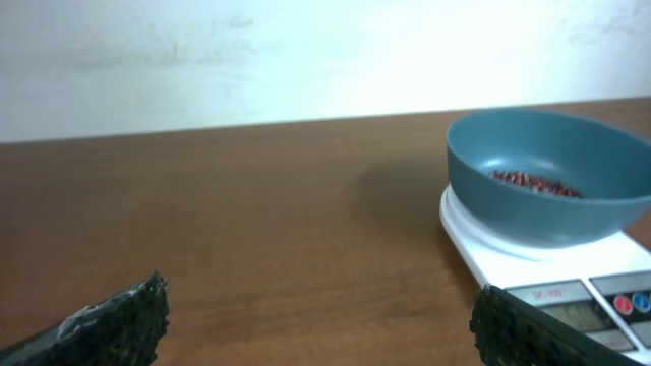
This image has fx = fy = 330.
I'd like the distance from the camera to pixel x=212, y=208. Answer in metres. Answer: about 0.398 m
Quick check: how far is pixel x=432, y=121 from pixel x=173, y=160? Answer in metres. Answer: about 0.440 m
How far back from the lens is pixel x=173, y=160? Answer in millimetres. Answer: about 503 mm
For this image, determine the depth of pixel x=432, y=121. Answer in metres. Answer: about 0.591 m
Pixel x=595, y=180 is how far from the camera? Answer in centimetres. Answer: about 31.4 cm
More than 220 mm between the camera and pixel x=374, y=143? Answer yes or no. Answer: yes
